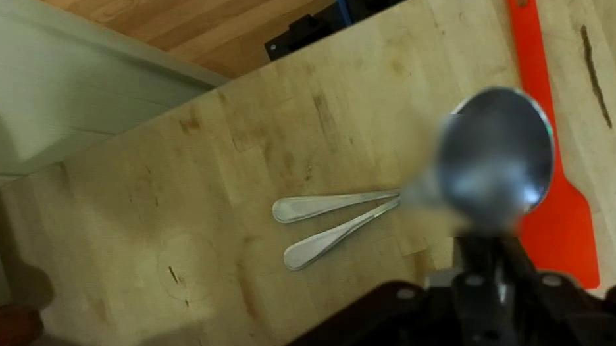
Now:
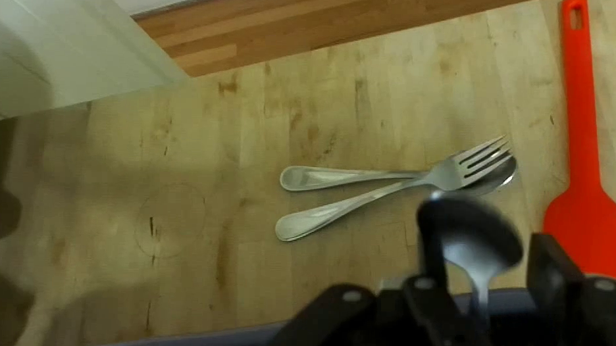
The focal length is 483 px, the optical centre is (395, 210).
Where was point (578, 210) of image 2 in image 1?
[546, 203]
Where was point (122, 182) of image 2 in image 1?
[129, 238]
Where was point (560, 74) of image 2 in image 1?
[512, 58]
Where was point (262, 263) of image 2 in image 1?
[283, 291]
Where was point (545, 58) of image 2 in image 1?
[496, 41]
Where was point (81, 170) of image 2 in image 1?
[86, 232]
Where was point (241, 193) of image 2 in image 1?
[242, 231]
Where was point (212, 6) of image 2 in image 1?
out of view
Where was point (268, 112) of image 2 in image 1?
[239, 145]
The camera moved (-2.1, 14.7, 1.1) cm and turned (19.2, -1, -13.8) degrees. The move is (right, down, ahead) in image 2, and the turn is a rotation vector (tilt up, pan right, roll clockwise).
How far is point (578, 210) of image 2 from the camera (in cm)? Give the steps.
In image 1: (546, 203)
Lens distortion: small
Corrected for the turn = (546, 203) rotated by (-19.2, 1, 13.8) degrees = (542, 411)
Parallax in y = 411 - 210 = 201 px
Pixels from centre = 411 - 210 = 201 px
Depth = (focal length · move down - pixels from centre · move ahead) / parallax = (483 · 14.7 - 201 · 1.1) / 201 = (7100.1 - 221.1) / 201 = 6879 / 201 = 34.2 cm
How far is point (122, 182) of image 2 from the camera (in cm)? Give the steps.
In image 1: (129, 238)
Lens distortion: small
Corrected for the turn = (129, 238) rotated by (-19.2, 1, 13.8) degrees = (107, 338)
Parallax in y = 338 - 182 = 156 px
Pixels from centre = 338 - 210 = 128 px
Depth = (focal length · move down - pixels from centre · move ahead) / parallax = (483 · 14.7 - 128 · 1.1) / 156 = (7100.1 - 140.8) / 156 = 6959.3 / 156 = 44.6 cm
